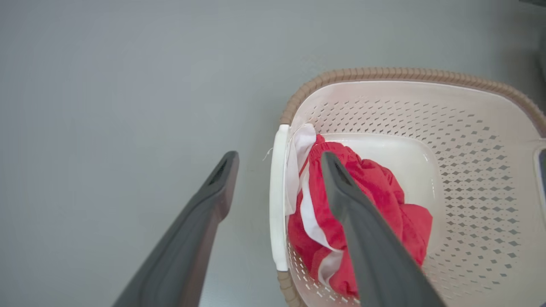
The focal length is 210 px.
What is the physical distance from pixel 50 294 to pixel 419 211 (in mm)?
478

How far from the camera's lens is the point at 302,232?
205mm

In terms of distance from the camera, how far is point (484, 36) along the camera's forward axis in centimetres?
38.8

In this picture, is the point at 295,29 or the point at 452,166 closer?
the point at 452,166

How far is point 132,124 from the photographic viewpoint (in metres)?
0.31

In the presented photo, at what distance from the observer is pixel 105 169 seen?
295 mm

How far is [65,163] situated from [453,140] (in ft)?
1.79

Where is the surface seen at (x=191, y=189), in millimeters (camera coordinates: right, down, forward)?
(-115, 61, 297)

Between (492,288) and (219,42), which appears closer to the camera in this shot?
(492,288)

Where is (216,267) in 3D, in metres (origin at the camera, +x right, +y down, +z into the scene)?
(-0.075, 0.165, 0.281)

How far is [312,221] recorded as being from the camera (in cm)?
19.6

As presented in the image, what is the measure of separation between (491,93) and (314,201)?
228 millimetres

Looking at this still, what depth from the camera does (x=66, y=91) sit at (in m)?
0.31

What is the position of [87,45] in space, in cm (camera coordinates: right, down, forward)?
(-30.2, -16.6, 32.7)

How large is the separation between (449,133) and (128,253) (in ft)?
1.51

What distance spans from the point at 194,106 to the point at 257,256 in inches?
9.38

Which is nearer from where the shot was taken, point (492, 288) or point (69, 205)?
point (492, 288)

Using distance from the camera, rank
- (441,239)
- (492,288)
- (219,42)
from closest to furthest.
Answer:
(492,288) → (441,239) → (219,42)

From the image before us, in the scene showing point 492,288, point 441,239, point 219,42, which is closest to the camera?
point 492,288

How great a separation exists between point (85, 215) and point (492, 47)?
76.3cm

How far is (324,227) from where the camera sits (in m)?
0.19

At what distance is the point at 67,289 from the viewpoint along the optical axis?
263mm

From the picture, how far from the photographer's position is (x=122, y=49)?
0.33 m
